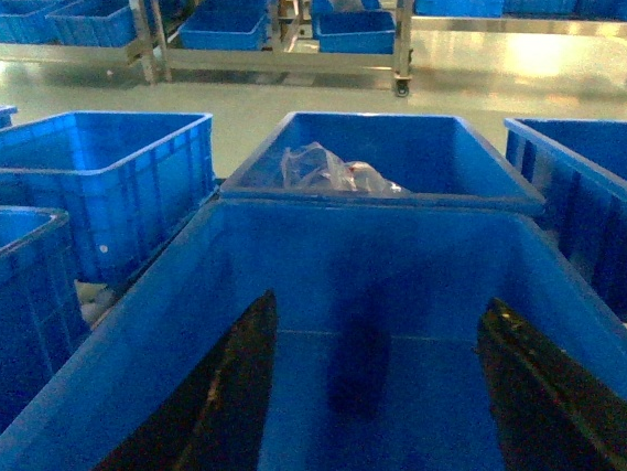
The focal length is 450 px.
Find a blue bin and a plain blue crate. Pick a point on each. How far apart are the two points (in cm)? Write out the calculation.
Blue bin: pixel (435, 264), depth ≈ 46.6 cm
Plain blue crate: pixel (435, 157), depth ≈ 91.0 cm
Difference in the image plane ≈ 19.8 cm
Depth difference = 91.0 - 46.6 = 44.4 cm
Straight-line distance = √(difference in the image plane² + depth difference²) = √(19.8² + 44.4²) = 48.6 cm
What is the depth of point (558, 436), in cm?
7.1
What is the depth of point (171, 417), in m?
0.066
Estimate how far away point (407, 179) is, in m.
0.936
